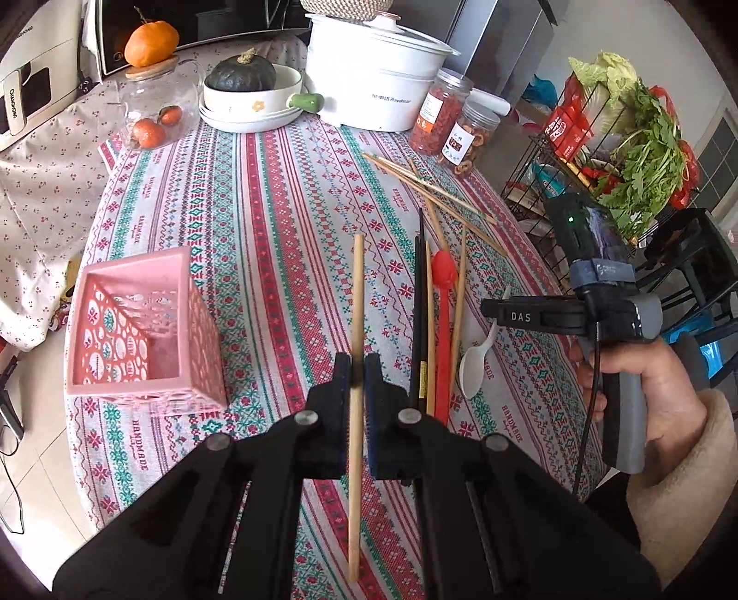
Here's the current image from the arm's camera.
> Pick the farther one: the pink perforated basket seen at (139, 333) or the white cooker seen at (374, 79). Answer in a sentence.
Given the pink perforated basket seen at (139, 333) and the white cooker seen at (374, 79), the farther one from the lens is the white cooker.
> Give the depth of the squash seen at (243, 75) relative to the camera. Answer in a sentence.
The range from the camera to the squash seen at (243, 75) is 278 mm.
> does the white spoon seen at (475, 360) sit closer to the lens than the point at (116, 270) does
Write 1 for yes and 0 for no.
0
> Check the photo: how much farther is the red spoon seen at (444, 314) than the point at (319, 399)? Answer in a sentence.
From the camera, the red spoon seen at (444, 314) is more distant than the point at (319, 399) by 168 mm.
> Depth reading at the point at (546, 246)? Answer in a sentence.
The point at (546, 246) lies at roughly 491 mm from the camera.
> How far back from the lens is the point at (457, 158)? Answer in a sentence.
The distance between the lens and the point at (457, 158) is 377 mm.
